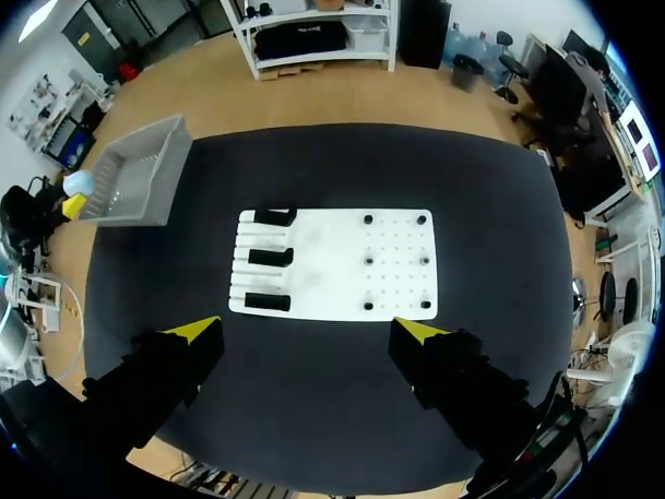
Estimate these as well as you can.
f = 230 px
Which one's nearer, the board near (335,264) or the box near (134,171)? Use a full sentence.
The nearer to the camera, of the board near (335,264) and the box near (134,171), is the board.

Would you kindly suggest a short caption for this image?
Two robot grippers wait at a dark table in a busy workspace.

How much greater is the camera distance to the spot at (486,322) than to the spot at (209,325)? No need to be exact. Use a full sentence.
In this image, the spot at (486,322) is behind the spot at (209,325) by roughly 194 millimetres.

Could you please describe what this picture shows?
A wide-angle view looks down on a dark table holding a white board with black pieces and a grey plastic bin, with two black and yellow grippers in the foreground and a workspace with shelves and desks around it.

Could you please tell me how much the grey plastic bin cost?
I'm afraid the photo doesn't show what the bin cost.

